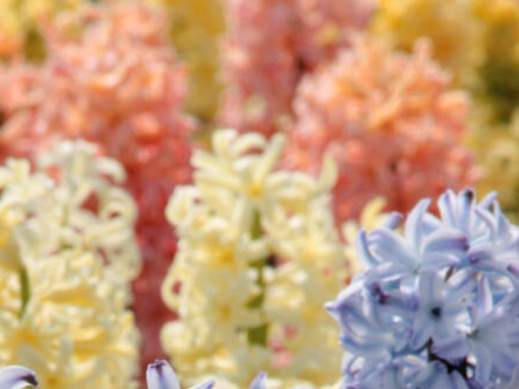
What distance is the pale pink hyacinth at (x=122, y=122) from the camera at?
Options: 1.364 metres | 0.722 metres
1.364 metres
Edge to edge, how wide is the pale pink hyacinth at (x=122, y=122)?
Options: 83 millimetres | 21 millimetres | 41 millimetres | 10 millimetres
83 millimetres
